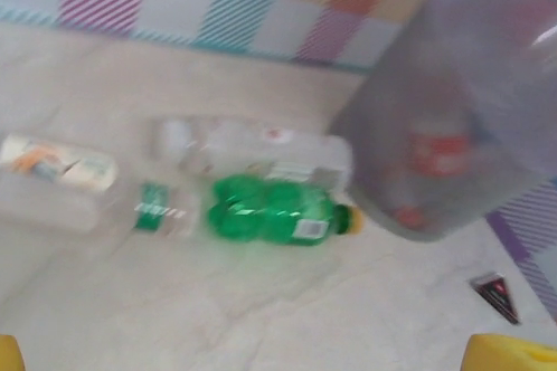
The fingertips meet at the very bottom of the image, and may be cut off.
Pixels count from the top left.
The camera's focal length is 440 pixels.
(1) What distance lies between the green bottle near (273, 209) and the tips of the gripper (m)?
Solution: 0.293 meters
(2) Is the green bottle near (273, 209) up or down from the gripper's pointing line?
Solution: down
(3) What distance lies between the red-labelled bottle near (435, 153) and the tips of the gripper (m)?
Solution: 0.394 meters
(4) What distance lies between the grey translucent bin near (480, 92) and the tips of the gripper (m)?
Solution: 0.350 meters
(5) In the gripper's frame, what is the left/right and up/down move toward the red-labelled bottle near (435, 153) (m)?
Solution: right 0.193 meters, down 0.080 meters
